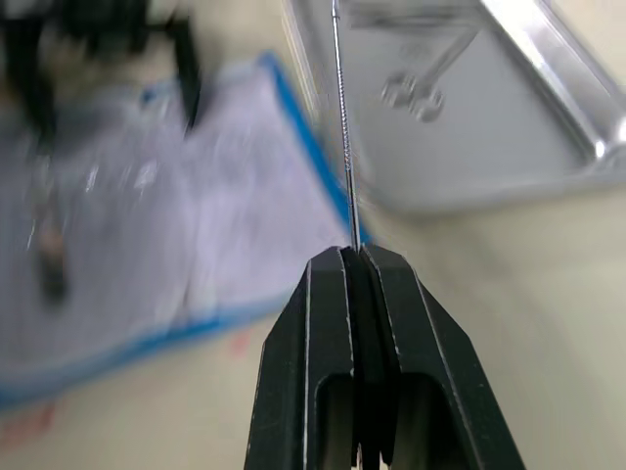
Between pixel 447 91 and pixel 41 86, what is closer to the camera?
pixel 41 86

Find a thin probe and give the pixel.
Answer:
(344,128)

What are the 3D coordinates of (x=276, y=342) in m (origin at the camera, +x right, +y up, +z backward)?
(-0.006, -0.018, -0.063)

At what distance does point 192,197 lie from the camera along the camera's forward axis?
20.7 centimetres

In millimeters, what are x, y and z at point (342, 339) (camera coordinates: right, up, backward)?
(5, -17, -61)

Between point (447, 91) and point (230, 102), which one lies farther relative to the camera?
point (447, 91)

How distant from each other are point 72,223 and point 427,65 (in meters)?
0.264

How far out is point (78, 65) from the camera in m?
0.247

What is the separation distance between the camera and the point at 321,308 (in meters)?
0.066

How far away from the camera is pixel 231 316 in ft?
0.588

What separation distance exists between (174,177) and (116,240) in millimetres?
45

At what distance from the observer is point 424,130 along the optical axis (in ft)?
0.847

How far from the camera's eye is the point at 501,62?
0.310m

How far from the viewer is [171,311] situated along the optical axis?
0.585ft

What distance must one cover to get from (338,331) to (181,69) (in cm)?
22.8

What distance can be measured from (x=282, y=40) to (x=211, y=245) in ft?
0.575

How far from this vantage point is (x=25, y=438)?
153 mm

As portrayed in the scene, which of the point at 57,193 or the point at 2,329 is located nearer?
the point at 2,329
